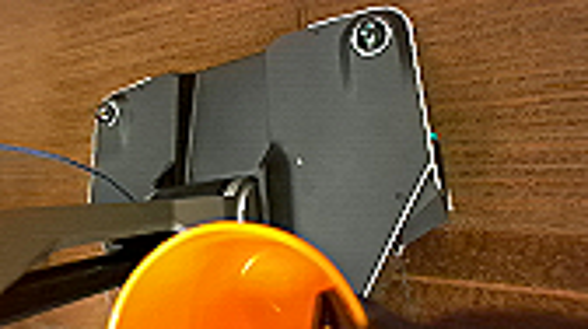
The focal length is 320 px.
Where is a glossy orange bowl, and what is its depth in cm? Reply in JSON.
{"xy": [236, 274], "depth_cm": 15.1}
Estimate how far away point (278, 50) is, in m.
0.519
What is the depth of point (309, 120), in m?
0.474
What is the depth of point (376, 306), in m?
0.104
